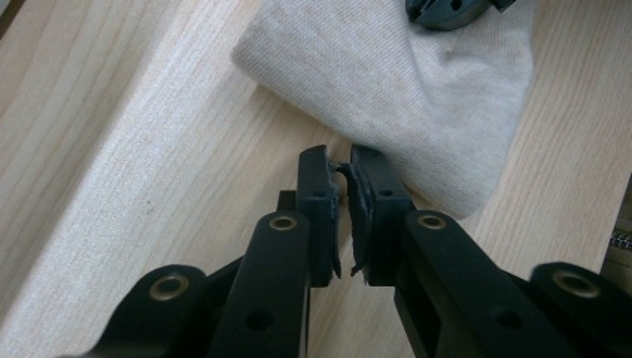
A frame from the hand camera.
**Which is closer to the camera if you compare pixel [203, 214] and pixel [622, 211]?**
pixel [203, 214]

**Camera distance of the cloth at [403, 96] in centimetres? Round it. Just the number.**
9

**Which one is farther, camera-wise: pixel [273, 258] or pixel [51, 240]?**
pixel [51, 240]

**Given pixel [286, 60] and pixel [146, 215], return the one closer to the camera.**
pixel [286, 60]

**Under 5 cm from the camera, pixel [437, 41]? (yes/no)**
No.

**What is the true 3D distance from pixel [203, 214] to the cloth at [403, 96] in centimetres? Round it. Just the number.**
7

